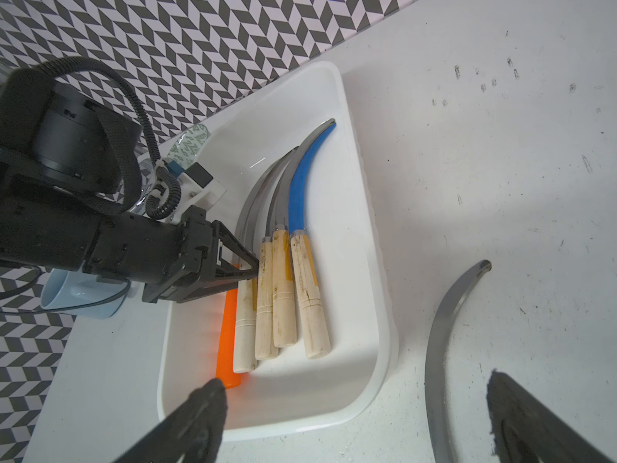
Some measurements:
Straight-line distance, gripper fingertips to the grey-bladed sickle at (438, 340)?
5.7 inches.
How far is the white storage box at (383, 320) from where the picture was taken?
6.6 inches.
Is the arm lined up on the white storage box at (383, 320), give or take 0.8 inches? Answer yes or no.
No.
